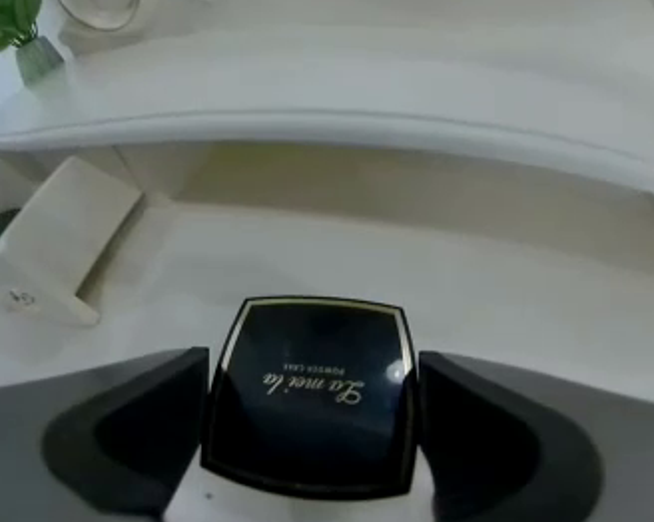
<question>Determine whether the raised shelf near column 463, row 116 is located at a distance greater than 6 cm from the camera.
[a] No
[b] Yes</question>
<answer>b</answer>
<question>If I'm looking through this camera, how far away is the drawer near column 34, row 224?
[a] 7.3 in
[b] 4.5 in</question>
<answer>b</answer>
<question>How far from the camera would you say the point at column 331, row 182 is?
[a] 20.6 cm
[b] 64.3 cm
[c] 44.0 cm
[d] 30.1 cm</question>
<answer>a</answer>
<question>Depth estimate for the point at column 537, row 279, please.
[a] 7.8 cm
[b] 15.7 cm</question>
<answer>b</answer>
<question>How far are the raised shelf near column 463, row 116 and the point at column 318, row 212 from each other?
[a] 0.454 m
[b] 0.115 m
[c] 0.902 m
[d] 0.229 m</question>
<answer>b</answer>
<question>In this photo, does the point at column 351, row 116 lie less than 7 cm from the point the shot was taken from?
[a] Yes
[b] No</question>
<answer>b</answer>
